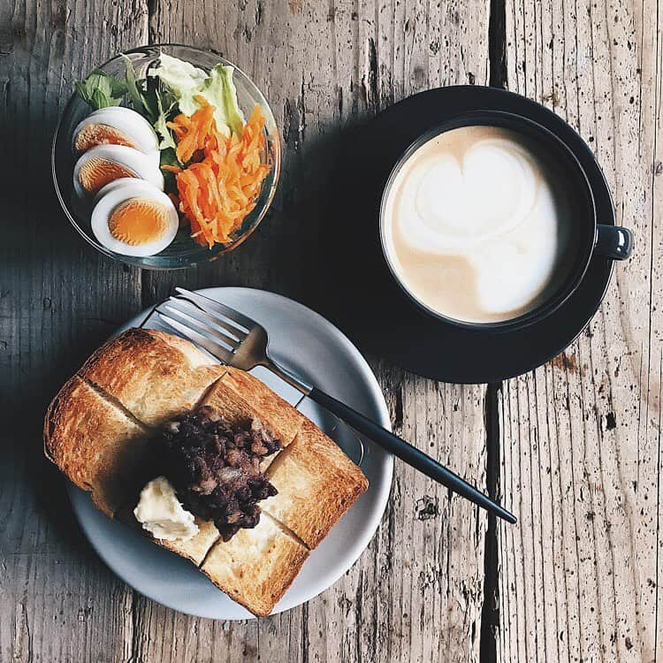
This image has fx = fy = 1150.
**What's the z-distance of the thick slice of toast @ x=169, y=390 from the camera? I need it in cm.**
approximately 53.4 cm

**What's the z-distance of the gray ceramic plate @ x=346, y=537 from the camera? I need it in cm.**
approximately 55.7 cm

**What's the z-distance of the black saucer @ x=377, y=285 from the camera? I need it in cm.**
approximately 55.5 cm

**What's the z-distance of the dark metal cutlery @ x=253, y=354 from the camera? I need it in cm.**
approximately 54.8 cm

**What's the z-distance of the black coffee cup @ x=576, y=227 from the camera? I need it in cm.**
approximately 53.8 cm

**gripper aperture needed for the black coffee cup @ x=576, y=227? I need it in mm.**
approximately 104 mm

